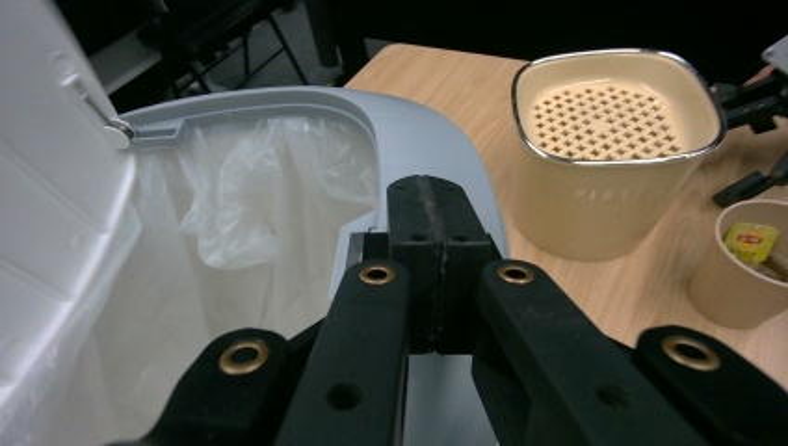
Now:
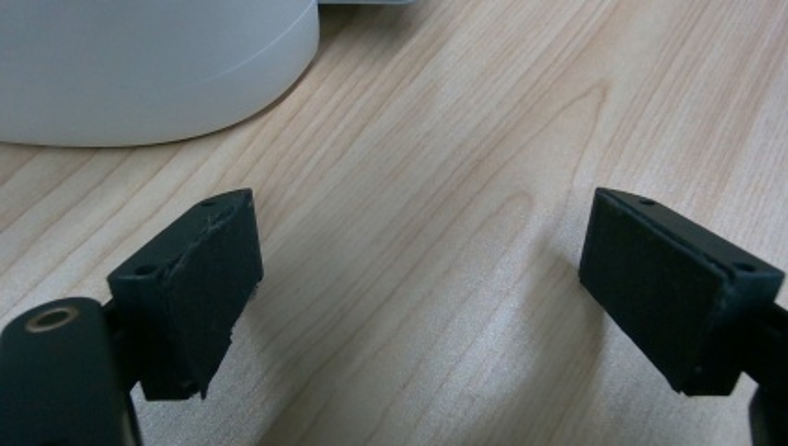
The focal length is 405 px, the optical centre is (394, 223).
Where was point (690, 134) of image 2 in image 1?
out of view
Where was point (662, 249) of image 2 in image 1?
on the gripper
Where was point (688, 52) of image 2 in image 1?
out of view
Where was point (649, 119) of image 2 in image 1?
out of view
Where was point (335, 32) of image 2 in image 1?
out of view
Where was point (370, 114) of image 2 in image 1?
out of view
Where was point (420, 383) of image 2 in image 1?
out of view
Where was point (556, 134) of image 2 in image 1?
out of view
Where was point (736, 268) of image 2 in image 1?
on the gripper
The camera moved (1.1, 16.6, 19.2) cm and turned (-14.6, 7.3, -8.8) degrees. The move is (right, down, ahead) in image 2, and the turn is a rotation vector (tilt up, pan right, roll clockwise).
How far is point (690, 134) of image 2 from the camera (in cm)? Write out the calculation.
Same point in image 1: out of view, so can't triangulate
Depth by eye ≈ 12.1 cm
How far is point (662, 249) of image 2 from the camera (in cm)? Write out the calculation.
Same point in image 1: it moves with the camera, so can't triangulate
Depth by eye ≈ 7.1 cm
